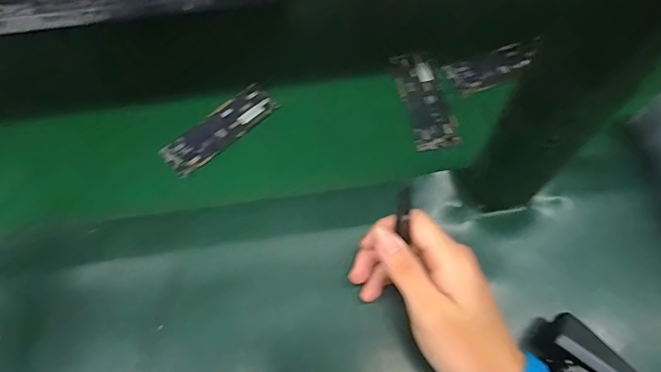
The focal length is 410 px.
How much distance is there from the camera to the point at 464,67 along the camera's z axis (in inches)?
17.51

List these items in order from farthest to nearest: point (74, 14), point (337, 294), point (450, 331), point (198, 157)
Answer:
point (74, 14), point (198, 157), point (337, 294), point (450, 331)

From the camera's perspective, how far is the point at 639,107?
0.369m

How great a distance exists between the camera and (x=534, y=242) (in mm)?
374

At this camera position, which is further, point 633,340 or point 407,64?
point 407,64

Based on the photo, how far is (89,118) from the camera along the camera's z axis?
0.445 m

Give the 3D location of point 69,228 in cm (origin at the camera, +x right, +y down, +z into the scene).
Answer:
(-24.1, 3.9, 38.1)

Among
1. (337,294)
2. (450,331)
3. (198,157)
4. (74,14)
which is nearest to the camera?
(450,331)

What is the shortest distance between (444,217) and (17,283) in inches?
14.91

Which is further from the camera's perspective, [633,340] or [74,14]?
[74,14]

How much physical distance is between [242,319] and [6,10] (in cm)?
44.6

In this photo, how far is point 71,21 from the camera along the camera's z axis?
0.488 m

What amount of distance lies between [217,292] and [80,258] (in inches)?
5.04

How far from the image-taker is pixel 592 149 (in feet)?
1.270

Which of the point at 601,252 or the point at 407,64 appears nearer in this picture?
the point at 601,252

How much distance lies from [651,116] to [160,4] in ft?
1.709

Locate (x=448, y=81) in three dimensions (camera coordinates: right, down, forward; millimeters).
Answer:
(126, -111, 439)

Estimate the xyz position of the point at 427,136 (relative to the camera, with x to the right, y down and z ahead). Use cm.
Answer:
(9.6, -5.0, 41.0)

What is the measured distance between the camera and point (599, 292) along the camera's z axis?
36.8cm

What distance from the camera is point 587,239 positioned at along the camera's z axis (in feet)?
1.241

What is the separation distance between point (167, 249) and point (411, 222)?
221 millimetres

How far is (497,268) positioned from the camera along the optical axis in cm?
35.3
